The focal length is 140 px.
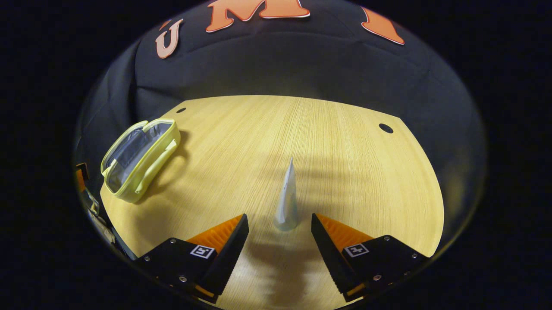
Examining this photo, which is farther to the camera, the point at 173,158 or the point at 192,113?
the point at 192,113

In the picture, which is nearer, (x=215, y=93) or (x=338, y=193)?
(x=338, y=193)

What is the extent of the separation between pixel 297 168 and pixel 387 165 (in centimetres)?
21.1

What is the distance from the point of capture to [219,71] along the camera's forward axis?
0.440 meters

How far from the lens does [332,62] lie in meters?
0.323

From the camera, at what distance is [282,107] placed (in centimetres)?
43.4

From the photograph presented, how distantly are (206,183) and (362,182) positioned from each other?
0.970ft

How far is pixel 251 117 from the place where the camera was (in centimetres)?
40.1

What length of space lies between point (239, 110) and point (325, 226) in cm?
46.0

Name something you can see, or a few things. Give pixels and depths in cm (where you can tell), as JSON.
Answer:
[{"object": "tube", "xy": [288, 202]}, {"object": "suitcase", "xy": [138, 157]}, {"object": "desk", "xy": [345, 142], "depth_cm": 30.0}]

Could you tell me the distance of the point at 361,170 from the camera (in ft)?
0.789

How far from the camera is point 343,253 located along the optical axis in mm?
67

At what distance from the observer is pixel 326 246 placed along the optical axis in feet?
0.302

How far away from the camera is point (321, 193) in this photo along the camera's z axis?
21.6 cm

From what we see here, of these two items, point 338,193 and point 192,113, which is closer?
point 338,193

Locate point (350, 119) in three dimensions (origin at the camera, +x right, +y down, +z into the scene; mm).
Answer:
(226, -136, 370)

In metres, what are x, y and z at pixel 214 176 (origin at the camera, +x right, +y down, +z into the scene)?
(-0.121, 0.039, 0.253)

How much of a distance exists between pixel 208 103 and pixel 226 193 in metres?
0.522
